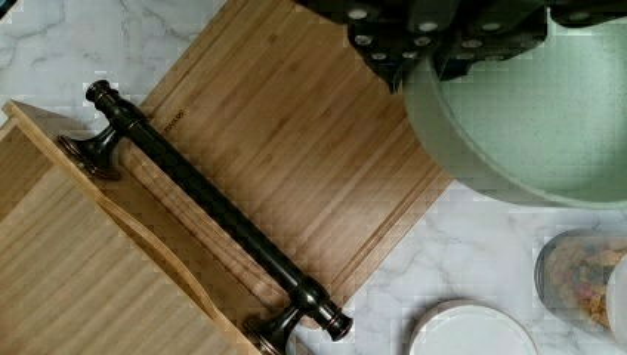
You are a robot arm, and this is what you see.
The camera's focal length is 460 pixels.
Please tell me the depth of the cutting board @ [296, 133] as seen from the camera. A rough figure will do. Looks like 0.48 metres.
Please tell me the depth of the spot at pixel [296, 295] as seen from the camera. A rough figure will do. Looks like 0.39 metres.
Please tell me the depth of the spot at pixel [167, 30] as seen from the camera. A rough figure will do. Looks like 0.51 metres.
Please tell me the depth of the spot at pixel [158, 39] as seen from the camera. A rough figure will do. Looks like 0.51 metres.
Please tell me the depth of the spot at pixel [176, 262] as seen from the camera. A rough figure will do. Looks like 0.38 metres.
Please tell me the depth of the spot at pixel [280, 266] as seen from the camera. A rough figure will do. Looks like 0.39 metres.
